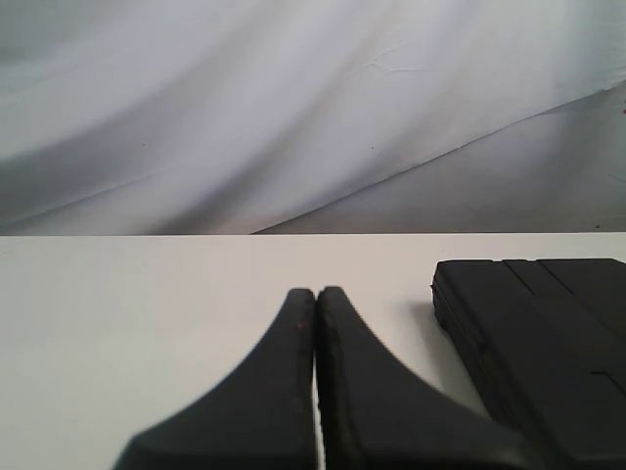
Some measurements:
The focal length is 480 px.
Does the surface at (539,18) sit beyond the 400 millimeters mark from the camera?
Yep.
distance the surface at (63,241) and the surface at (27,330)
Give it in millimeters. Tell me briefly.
About 229 millimeters apart.
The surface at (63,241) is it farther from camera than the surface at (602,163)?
Nope.
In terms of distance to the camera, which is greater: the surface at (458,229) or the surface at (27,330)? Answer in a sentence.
The surface at (458,229) sits farther back.
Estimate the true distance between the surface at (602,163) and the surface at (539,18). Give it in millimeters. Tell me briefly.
Around 348 millimeters, point to point.
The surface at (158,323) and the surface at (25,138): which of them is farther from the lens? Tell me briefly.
the surface at (25,138)
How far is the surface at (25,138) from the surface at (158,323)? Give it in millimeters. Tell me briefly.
Approximately 552 millimeters.
